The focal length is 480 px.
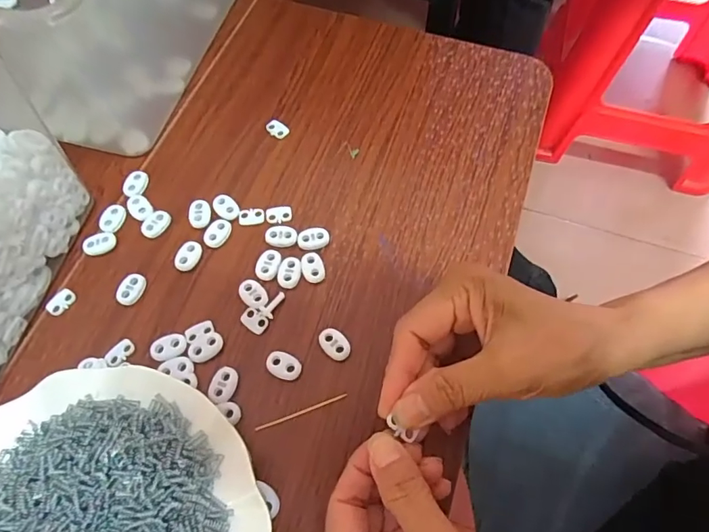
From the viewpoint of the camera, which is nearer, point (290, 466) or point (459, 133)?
point (290, 466)

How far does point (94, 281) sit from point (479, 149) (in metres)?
0.307

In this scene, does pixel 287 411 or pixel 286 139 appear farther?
pixel 286 139

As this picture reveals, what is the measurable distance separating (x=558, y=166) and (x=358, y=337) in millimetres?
849

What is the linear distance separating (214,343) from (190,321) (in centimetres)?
2.4

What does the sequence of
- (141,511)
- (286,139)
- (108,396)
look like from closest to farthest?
(141,511)
(108,396)
(286,139)

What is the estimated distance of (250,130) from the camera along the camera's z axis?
388 mm

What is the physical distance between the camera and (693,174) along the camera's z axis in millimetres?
933

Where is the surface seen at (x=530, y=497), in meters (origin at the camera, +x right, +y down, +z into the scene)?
(0.147, 0.193, 0.397)

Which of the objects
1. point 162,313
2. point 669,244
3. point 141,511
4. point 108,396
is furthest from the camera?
point 669,244

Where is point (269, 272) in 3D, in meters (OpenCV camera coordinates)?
(-0.059, 0.004, 0.329)

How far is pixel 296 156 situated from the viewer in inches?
14.88

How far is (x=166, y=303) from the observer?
32.4cm

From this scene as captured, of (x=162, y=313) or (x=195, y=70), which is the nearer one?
(x=162, y=313)

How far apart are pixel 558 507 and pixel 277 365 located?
265 mm

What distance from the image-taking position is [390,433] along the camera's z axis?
0.237m

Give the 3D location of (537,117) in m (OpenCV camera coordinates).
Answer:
(0.152, -0.123, 0.394)

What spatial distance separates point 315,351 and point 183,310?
95 mm

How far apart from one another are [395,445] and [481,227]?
181 millimetres

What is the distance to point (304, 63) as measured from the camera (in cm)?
42.2

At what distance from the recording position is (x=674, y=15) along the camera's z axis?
1038 millimetres

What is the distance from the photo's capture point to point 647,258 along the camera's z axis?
36.89 inches

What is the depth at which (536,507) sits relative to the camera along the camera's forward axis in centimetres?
39.1
